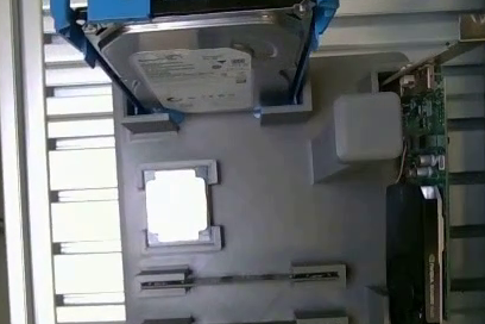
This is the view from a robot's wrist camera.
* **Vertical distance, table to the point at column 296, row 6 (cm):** 15
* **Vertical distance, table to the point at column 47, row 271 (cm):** 0
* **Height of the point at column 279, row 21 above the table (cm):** 15
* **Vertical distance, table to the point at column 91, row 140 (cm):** 0
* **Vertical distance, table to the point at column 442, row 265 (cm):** 8
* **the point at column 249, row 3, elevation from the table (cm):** 15
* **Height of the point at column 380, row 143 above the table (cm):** 14
